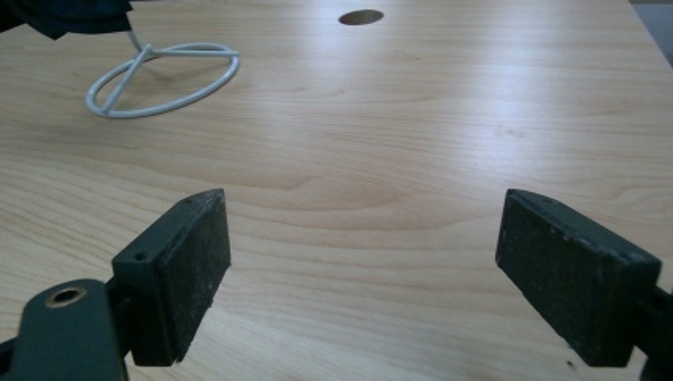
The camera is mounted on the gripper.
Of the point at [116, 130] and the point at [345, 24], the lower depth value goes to the point at [116, 130].
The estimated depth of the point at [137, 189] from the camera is 20.6 cm.
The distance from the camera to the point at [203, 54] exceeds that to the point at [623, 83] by 8.8 cm.
